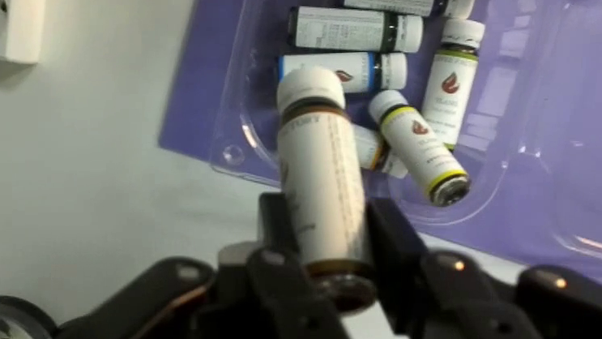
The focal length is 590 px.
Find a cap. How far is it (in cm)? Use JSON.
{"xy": [463, 30], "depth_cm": 34.4}
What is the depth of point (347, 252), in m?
0.15
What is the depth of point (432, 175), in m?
0.32
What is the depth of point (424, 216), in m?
0.38
